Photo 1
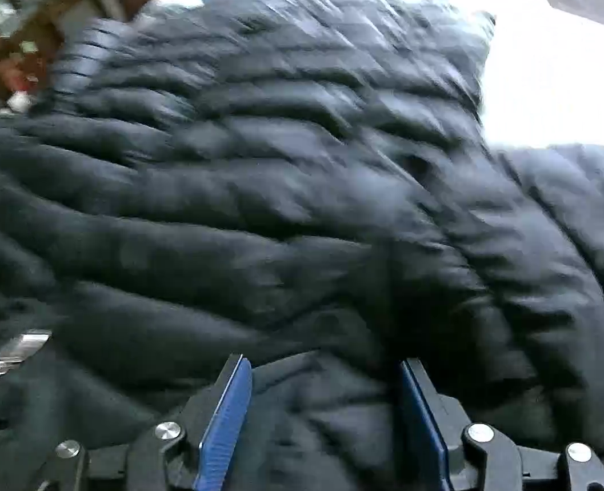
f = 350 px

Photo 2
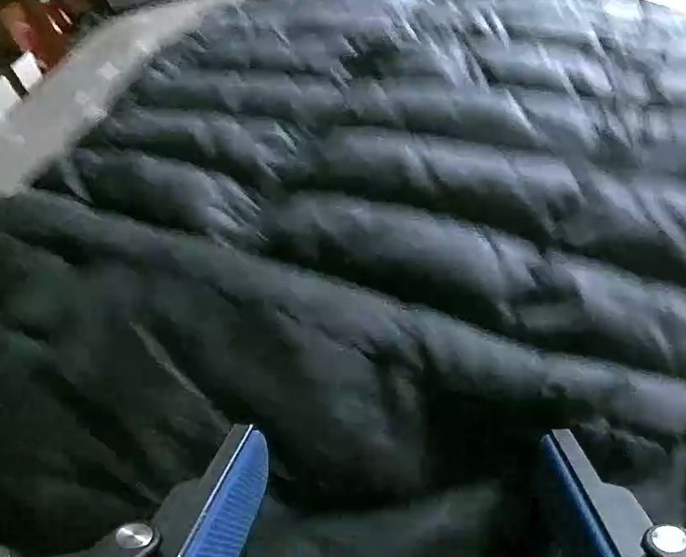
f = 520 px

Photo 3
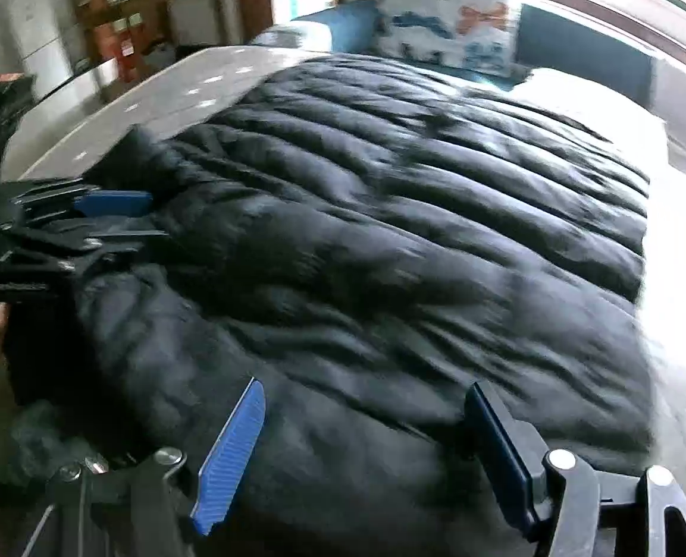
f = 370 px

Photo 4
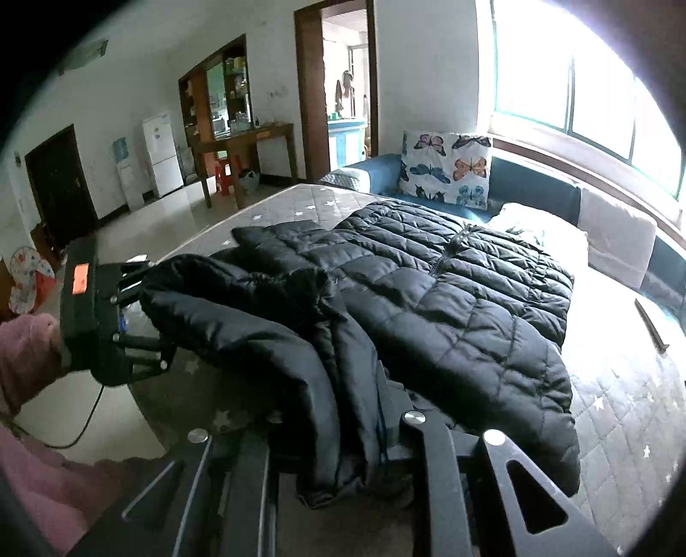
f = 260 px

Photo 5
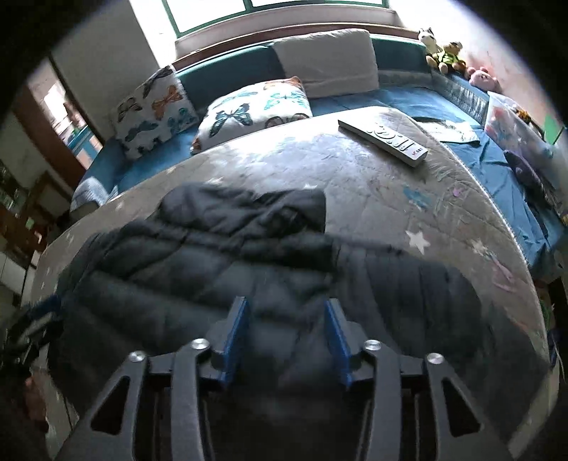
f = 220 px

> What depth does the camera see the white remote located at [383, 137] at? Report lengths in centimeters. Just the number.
25.5
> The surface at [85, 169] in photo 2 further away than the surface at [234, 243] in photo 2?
yes
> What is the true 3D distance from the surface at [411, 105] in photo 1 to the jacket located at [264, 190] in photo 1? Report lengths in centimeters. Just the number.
10.1
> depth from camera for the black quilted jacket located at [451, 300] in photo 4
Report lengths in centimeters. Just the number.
29.0
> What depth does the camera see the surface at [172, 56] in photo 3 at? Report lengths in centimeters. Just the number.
225.3
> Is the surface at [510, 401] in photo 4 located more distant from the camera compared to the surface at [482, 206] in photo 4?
no
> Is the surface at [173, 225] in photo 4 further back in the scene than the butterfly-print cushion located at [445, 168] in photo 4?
yes
